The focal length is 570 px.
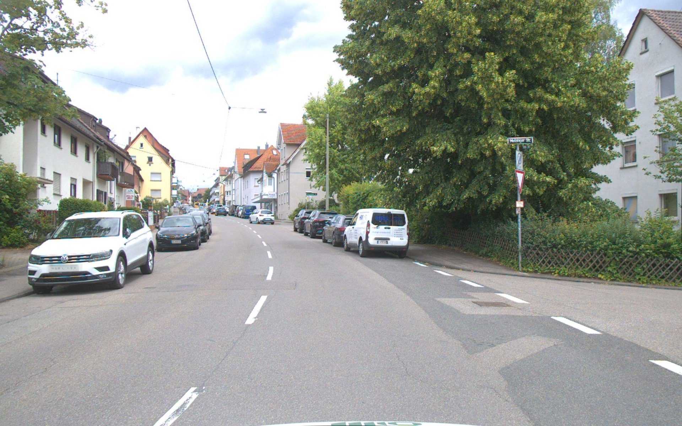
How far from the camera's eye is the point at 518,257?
759 inches

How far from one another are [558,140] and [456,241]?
18.9 feet

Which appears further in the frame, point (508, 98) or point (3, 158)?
point (3, 158)

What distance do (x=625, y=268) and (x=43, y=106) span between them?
16832mm

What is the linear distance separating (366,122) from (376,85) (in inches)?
73.0

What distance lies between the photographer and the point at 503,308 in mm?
10040

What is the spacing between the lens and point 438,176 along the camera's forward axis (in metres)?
21.7

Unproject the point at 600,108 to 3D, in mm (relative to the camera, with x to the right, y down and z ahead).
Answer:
(9487, -3627, 21470)

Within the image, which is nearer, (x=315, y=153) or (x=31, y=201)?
(x=31, y=201)

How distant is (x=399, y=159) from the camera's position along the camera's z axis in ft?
73.8

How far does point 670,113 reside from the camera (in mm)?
22052

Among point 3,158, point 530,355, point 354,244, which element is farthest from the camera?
point 3,158

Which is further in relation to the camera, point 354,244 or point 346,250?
point 346,250

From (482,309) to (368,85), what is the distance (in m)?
15.4

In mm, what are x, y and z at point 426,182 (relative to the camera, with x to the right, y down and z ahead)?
(2989, -958, 21527)

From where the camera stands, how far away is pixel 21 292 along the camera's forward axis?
12.6m

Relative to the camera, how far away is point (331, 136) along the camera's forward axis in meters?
60.6

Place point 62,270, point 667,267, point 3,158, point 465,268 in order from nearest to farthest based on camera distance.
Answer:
point 62,270 < point 667,267 < point 465,268 < point 3,158

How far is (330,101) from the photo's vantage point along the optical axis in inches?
2277

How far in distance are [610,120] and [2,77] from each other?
19.1 meters

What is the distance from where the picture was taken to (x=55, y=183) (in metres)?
34.0

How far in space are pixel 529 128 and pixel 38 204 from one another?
23.9 meters

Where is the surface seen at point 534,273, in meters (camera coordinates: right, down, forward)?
(5.94, 1.93, 18.07)
